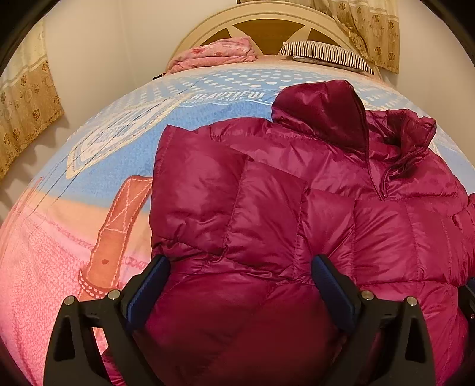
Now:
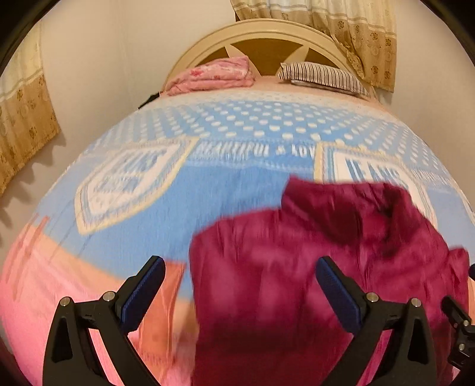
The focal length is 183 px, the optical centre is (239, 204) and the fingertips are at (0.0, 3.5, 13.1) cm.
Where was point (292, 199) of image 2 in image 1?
[283, 109]
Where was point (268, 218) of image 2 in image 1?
[254, 123]
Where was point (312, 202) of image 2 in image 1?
[303, 100]
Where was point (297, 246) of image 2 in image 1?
[287, 142]
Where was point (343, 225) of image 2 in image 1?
[343, 120]
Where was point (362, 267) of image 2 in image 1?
[375, 180]
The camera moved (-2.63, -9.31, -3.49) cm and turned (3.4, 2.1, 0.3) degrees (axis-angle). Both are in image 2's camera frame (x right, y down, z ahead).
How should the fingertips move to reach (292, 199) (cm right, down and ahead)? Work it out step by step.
Match in image 1: (283, 109)
Lens distortion: too large to triangulate
Depth by eye ≈ 22.6 cm
Right of the camera ≈ 6.8 cm
Down from the camera ≈ -0.6 cm
From the fingertips = (right, down, depth) - fingertips = (6.8, -0.6, 22.6) - (0.0, 3.5, 13.1) = (6.8, -4.1, 9.5) cm
Is that point where the fingertips would close? no
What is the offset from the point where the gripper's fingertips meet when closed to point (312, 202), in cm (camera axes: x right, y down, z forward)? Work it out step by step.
Match in image 1: (303, 100)
Lens distortion: too large to triangulate
Depth by eye ≈ 20.1 cm
Right of the camera ≈ 8.5 cm
Down from the camera ≈ -0.3 cm
From the fingertips = (right, down, depth) - fingertips = (8.5, -0.3, 20.1) - (0.0, 3.5, 13.1) = (8.5, -3.8, 7.0) cm
Is that point where the fingertips would close? no
